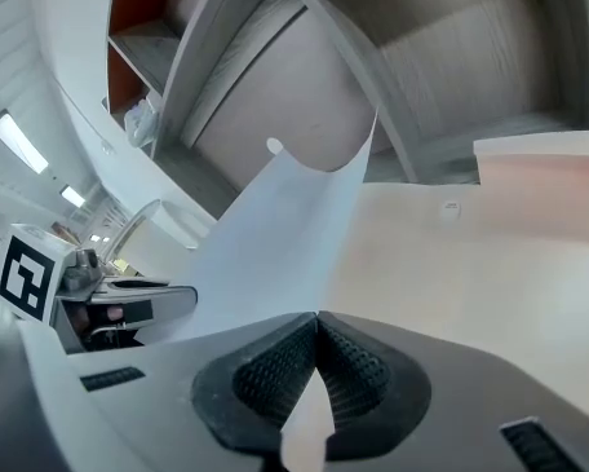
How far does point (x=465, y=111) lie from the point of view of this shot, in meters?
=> About 0.192 meters from the camera.
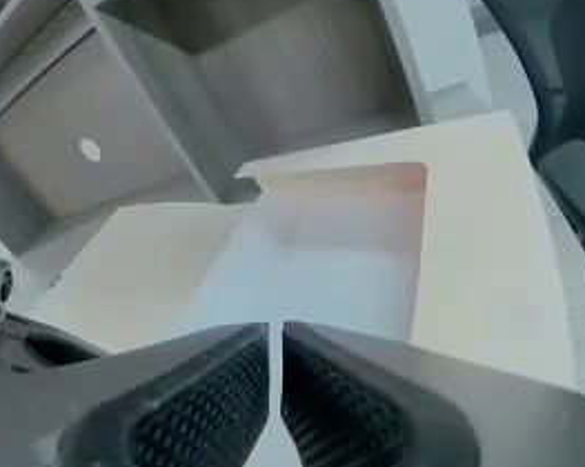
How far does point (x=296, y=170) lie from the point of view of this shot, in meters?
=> About 0.279 meters from the camera.
